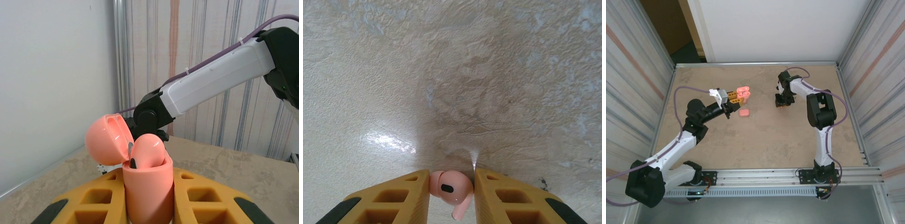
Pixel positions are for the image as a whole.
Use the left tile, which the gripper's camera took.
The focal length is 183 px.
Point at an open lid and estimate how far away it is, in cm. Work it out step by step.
Location: (105, 144)
Edge pixels: (98, 119), (120, 163)
Size in the image = √((120 − 98)² + (163 − 119)²) = 49 px
Physical size ≈ 2.0 cm
Distance from the camera = focal length × physical size / size in the image = 183 × 2.0 / 49 = 7.5 cm
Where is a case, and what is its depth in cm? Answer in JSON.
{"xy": [146, 191], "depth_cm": 6.8}
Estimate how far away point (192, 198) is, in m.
0.071
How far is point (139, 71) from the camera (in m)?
0.857
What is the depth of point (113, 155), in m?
0.072
